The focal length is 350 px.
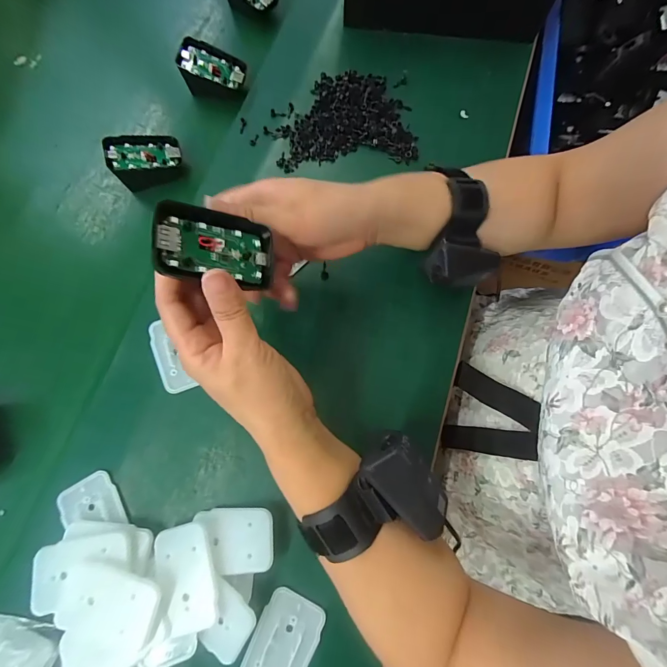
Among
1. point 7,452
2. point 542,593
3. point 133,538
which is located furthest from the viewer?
point 542,593

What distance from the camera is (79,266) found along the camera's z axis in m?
0.67

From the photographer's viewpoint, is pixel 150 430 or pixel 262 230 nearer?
pixel 262 230

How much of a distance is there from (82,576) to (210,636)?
0.10 meters

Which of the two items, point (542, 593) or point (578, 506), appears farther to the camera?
point (542, 593)

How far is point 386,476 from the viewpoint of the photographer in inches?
8.56

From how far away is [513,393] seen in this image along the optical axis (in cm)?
31.1

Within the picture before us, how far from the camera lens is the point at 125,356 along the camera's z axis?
335 millimetres

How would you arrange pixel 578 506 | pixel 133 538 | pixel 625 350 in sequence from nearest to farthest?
1. pixel 578 506
2. pixel 625 350
3. pixel 133 538

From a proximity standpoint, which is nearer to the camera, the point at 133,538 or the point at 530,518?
the point at 133,538

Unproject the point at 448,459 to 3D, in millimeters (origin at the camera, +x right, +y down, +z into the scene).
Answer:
(123, 135, 378)

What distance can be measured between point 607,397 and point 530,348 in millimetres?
134

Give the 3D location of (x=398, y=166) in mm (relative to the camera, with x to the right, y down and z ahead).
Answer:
(70, -179, 379)

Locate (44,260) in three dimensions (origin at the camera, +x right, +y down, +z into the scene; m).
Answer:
(-0.519, -0.130, 0.635)

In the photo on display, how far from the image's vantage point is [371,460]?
0.701ft

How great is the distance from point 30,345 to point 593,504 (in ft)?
2.69

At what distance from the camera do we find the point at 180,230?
0.650ft

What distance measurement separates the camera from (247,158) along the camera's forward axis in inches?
15.03

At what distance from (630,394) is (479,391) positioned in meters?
0.13

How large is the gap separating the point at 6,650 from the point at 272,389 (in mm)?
267

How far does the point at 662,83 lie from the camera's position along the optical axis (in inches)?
16.60

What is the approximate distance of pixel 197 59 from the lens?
380 mm

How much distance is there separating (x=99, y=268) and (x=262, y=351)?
65.0 centimetres
